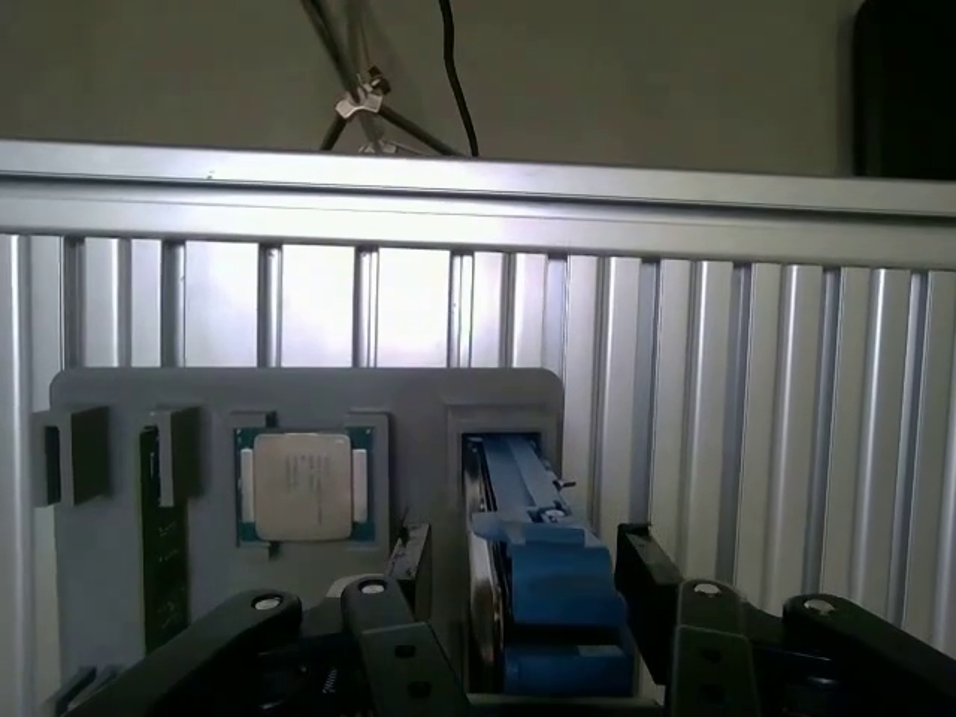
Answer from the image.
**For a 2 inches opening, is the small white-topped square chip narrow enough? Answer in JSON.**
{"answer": true}

